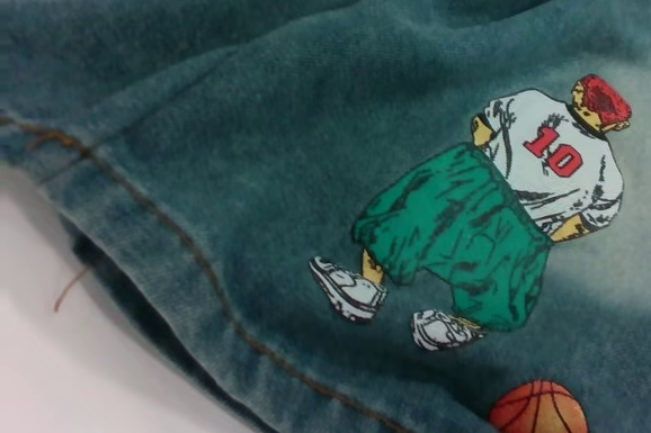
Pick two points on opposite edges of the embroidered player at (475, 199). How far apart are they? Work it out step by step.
Actual span ≈ 5.0 cm
Endpoints: (434, 158), (543, 268)
Span in the image = sqrt((543 - 434)^2 + (268 - 158)^2) = 155 px
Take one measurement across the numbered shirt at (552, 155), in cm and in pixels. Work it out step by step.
Actual span ≈ 5.6 cm
Endpoints: (510, 96), (603, 226)
Span in the image = sqrt((603 - 510)^2 + (226 - 96)^2) = 160 px
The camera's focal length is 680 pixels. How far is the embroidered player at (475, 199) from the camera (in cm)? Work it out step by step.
Distance = focal length * actual span / span in the image = 680 * 5.0 / 155 = 21.9 cm
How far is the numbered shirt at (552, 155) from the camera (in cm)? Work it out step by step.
Distance = focal length * actual span / span in the image = 680 * 5.6 / 160 = 23.8 cm
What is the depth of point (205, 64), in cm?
19.0
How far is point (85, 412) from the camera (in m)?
0.164
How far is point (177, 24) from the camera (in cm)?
20.4
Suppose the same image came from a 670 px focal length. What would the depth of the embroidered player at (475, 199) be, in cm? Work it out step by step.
Distance = focal length * actual span / span in the image = 670 * 5.0 / 155 = 21.6 cm
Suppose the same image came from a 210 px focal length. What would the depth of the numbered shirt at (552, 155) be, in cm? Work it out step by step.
Distance = focal length * actual span / span in the image = 210 * 5.6 / 160 = 7.3 cm
